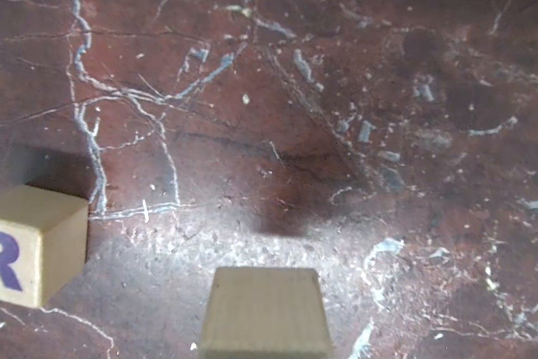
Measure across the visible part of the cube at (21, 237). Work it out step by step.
Real size ≈ 4.2 cm
Opposite edges: (17, 304), (26, 185)
Size in pixels = √((26 - 17)² + (304 - 185)²) = 119 px
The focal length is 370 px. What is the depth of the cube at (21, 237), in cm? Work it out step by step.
Distance = focal length × real size / size in pixels = 370 × 4.2 / 119 = 13.1 cm
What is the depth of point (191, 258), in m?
0.15
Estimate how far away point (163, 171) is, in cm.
14.4
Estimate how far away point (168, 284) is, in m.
0.16
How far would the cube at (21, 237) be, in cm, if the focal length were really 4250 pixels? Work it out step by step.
Distance = focal length × real size / size in pixels = 4250 × 4.2 / 119 = 150.0 cm
